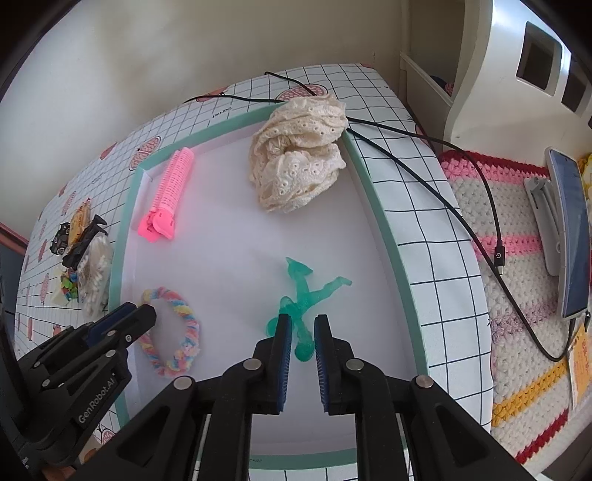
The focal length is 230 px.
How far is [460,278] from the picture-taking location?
13.7cm

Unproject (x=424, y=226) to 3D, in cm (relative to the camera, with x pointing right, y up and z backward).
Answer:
(9.5, 2.6, -15.5)

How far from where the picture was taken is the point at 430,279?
14.2 centimetres

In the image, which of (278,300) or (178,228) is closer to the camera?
(278,300)

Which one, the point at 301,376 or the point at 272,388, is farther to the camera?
the point at 301,376

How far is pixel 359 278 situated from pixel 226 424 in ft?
0.40

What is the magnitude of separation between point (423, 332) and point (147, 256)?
0.25 meters

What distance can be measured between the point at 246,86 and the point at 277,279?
0.33m

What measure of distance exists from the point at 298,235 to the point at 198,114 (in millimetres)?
286

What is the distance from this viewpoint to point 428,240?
0.15 meters

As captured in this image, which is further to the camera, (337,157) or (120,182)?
(120,182)

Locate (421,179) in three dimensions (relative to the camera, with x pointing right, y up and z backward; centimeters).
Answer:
(10.3, 6.9, -16.4)

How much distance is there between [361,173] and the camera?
0.15 m

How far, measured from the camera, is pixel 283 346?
3.56 inches

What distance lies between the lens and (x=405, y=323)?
0.12m

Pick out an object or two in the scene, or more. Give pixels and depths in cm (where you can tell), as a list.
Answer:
- black cable [454,211]
- phone [570,229]
- cream lace scrunchie [300,155]
- pink hair clip [169,196]: 18.6 cm
- pastel braided hair tie [189,333]

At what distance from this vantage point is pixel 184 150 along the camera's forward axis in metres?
0.20

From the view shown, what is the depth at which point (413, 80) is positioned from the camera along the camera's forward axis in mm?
273
